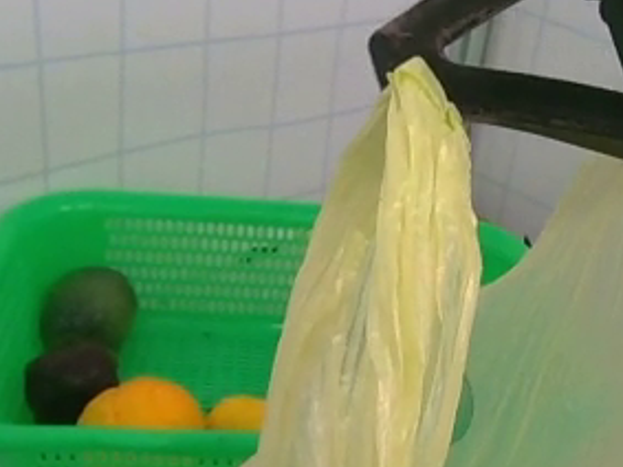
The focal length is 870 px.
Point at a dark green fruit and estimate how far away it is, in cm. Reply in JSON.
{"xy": [89, 307], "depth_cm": 57.6}
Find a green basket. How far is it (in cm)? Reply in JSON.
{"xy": [212, 263], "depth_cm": 64.4}
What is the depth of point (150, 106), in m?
0.64
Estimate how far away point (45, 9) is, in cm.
55.0
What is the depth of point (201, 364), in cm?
61.9
